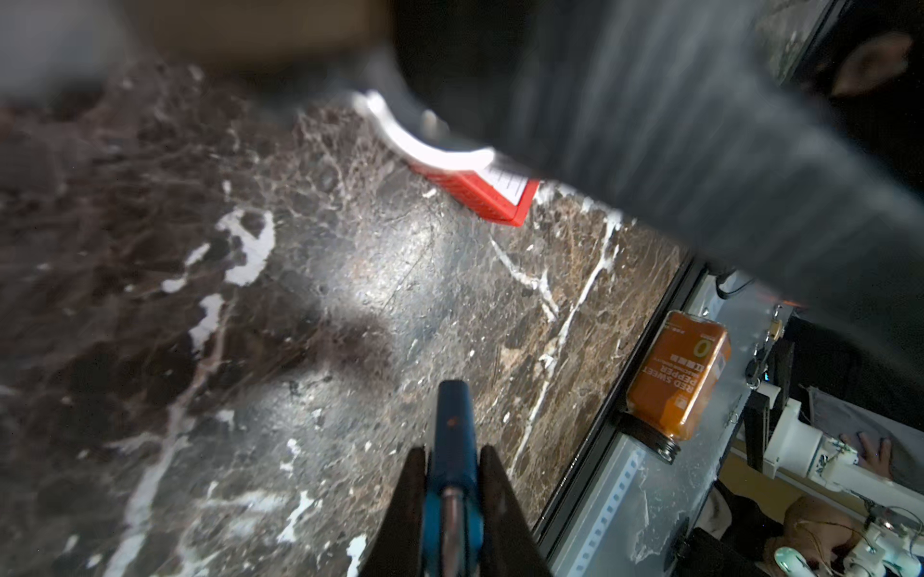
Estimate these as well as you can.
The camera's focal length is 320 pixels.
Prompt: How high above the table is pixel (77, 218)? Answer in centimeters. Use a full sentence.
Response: Relative to the table, the height of pixel (77, 218) is 0.0 centimetres.

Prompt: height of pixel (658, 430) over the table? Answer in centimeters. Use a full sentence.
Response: Pixel (658, 430) is 3.1 centimetres above the table.

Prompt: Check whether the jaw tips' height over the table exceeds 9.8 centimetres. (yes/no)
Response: No.

